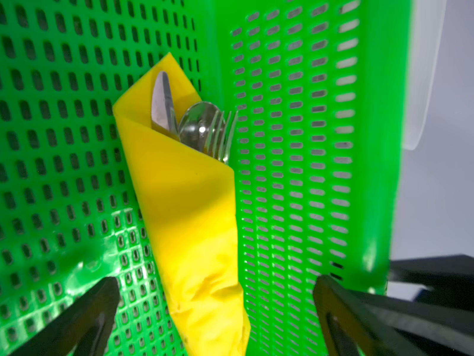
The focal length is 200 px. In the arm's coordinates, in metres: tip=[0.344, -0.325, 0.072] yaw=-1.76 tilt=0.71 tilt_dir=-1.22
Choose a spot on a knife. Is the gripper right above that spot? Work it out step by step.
Knife: at (164, 119)
Spot straight below the gripper: (186, 268)
Offset right in the image ≈ -0.005 m
Offset up in the image ≈ 0.076 m
Image right, in the arm's axes = (cos(yaw), sin(yaw)) = (cos(-1.76), sin(-1.76)) = (-0.188, -0.982)
Image up, in the arm's axes = (-sin(yaw), cos(yaw)) = (0.982, -0.188)
Move = offset right × image right + offset up × image up = -0.005 × (-0.188, -0.982) + 0.076 × (0.982, -0.188) = (0.076, -0.009) m
Target = tip + move = (0.344, -0.325) + (0.076, -0.009) = (0.420, -0.334) m
Distance to move = √(0.076² + (-0.009)²) = 0.077 m
Lined up (within 0.02 m)? 0.077 ≥ 0.02, so no
